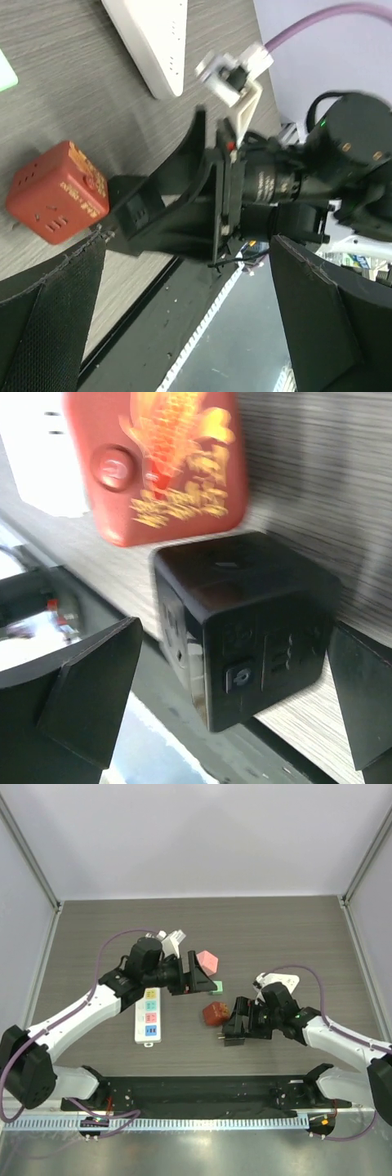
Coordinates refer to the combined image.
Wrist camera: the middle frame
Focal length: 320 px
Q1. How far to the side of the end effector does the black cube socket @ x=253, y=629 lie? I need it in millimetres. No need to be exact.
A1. right 8

